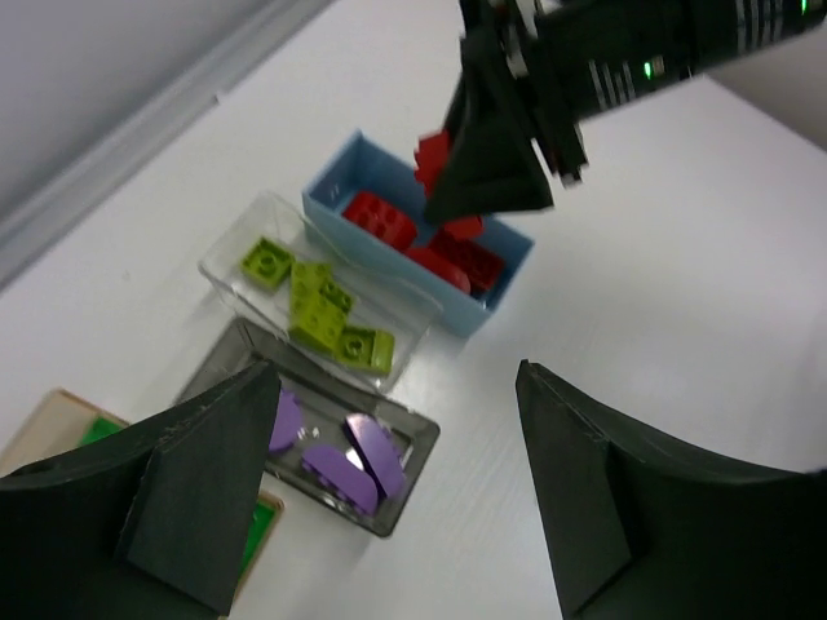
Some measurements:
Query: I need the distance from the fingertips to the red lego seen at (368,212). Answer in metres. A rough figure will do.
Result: ~0.28 meters
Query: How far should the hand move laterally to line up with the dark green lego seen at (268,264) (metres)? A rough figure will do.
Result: 0.11 meters to the left
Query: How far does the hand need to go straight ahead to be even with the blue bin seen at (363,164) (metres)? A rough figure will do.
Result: ~0.29 meters
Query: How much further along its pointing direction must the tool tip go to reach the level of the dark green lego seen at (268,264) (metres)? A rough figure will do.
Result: ~0.21 meters
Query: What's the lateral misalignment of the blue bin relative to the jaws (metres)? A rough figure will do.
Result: 0.04 meters to the left
